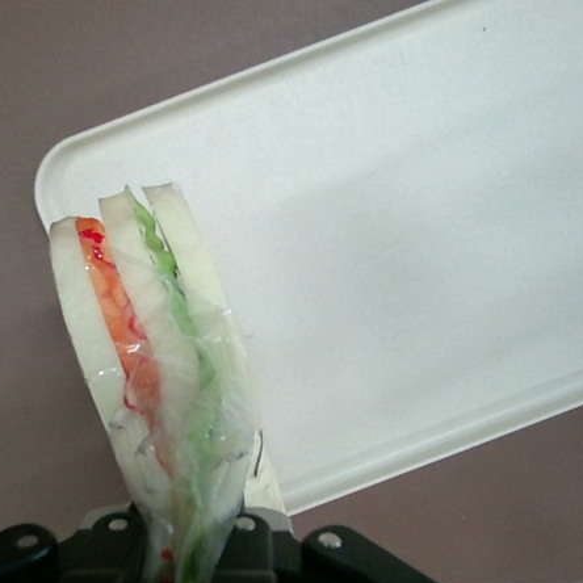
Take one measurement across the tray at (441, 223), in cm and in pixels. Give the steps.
Physical span ≈ 27.4 cm
Edges: (313, 44), (466, 448)
Span in the image = √((466 - 313)² + (448 - 44)²) = 432 px
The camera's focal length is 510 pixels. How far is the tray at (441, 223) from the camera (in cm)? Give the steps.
Distance = focal length · physical span / span in the image = 510 · 27.4 / 432 = 32.3 cm
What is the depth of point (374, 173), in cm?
30.9
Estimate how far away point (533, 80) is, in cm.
30.6
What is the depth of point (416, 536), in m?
0.350
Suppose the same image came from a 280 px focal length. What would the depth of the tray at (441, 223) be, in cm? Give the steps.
Distance = focal length · physical span / span in the image = 280 · 27.4 / 432 = 17.8 cm
